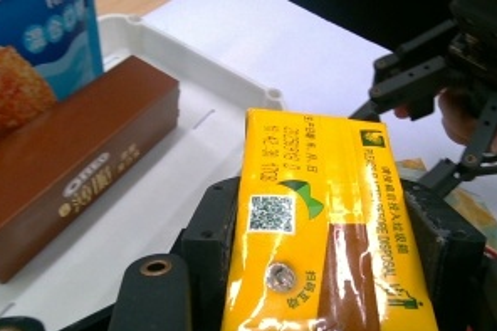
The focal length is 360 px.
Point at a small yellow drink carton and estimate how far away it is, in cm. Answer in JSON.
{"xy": [329, 325], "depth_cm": 7.0}
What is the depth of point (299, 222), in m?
0.08
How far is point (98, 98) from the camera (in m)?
0.27
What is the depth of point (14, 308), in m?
0.23
